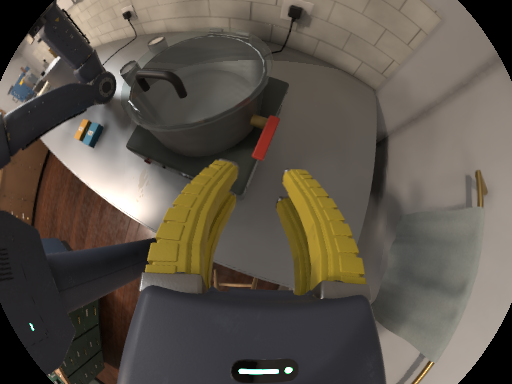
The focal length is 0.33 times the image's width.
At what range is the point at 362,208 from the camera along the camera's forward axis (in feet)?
1.106

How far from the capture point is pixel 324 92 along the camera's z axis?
0.381 m

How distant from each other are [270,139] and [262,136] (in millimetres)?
10

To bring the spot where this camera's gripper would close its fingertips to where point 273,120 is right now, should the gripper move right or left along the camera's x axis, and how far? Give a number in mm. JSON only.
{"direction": "right", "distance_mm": 19}

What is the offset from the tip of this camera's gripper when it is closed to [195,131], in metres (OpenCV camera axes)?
(-0.071, -0.066, 0.027)

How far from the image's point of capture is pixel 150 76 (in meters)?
0.116

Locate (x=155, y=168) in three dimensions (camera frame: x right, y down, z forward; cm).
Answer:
(-22.0, -5.1, 32.0)

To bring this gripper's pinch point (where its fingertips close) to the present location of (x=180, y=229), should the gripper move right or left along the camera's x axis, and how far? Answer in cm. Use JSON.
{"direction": "left", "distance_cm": 3.7}

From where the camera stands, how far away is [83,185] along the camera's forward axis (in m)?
1.128

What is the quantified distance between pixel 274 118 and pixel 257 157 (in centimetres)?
5.8

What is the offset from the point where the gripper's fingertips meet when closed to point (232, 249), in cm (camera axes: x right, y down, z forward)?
(-4.7, 11.3, 16.0)

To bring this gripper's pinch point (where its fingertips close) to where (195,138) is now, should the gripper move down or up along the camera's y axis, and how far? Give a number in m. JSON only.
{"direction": "up", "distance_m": 0.063}

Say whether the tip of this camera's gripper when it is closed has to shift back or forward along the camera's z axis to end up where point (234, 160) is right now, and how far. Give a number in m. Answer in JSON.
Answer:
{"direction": "forward", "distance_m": 0.104}

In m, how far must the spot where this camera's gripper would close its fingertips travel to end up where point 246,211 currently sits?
0.179

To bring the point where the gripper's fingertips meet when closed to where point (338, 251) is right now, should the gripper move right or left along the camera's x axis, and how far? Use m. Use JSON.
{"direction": "right", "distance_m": 0.037}

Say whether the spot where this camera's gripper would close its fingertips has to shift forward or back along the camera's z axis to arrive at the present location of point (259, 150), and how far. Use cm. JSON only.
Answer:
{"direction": "forward", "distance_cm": 4.1}

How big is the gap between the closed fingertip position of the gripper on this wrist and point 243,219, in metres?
0.181

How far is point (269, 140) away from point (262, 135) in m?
0.010

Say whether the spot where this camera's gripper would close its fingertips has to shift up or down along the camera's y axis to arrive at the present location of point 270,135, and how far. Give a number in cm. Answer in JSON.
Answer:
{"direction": "up", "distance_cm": 6.4}

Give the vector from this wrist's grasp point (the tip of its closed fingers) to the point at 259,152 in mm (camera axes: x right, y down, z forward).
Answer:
(2, -42, 40)
